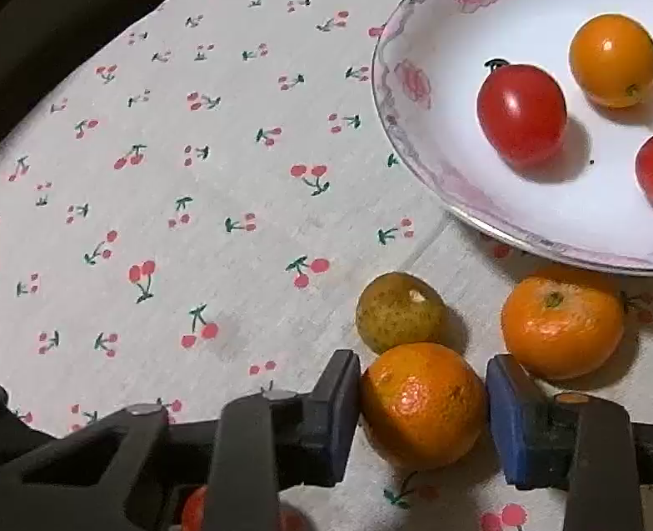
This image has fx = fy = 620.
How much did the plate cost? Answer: The photo doesn't show what the plate cost, so I can't tell.
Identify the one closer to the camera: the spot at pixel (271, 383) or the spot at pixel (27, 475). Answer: the spot at pixel (27, 475)
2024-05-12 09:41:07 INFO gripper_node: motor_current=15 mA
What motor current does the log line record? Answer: The log line records a motor current of 15 mA.
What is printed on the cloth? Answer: small red cherries with green leaves
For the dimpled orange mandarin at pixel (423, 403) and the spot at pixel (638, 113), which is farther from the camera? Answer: the spot at pixel (638, 113)
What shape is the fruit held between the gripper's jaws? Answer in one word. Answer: round
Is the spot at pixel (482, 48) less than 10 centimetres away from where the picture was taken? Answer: no
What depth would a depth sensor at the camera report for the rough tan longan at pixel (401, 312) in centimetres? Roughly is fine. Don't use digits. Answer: seventeen centimetres
